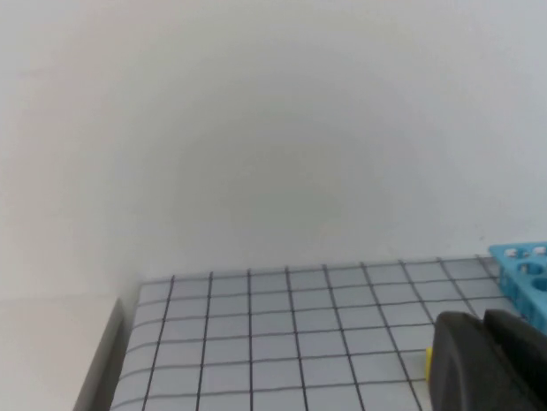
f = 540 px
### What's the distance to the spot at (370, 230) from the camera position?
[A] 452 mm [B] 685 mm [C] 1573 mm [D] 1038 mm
[B]

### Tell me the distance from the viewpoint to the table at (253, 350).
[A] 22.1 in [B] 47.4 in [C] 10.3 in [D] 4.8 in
[A]

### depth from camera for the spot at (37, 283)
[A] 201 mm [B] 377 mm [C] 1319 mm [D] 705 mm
[D]

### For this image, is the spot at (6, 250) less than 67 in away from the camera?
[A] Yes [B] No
[A]

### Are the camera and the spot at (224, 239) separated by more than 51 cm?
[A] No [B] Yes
[B]

